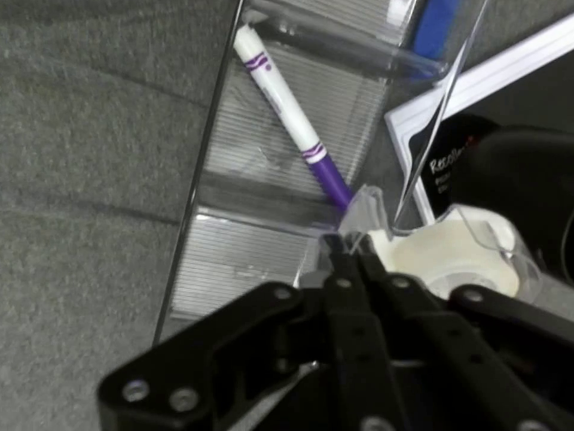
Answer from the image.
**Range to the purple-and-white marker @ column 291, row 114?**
28.4 centimeters

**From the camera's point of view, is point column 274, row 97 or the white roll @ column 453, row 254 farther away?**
Point column 274, row 97

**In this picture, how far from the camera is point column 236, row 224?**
31.5 centimeters

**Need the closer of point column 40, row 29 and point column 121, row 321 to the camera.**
Point column 40, row 29

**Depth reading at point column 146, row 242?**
30.2 centimeters

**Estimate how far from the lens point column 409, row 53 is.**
29.9 centimeters

